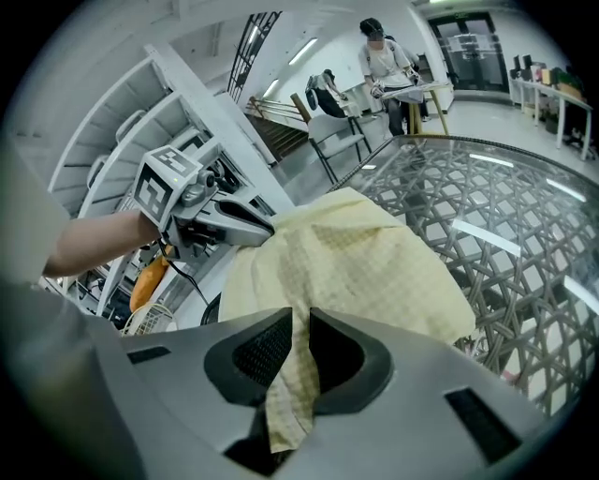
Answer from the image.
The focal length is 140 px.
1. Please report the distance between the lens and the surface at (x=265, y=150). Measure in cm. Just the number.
312
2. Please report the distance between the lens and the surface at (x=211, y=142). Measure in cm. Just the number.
68
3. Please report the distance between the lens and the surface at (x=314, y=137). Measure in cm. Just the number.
131
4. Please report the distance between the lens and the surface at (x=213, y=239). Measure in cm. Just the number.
18
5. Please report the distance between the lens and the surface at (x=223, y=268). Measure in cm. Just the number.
141
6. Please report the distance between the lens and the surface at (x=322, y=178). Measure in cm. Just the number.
192
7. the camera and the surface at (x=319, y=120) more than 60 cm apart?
yes
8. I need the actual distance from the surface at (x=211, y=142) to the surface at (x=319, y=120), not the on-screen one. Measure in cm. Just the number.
119
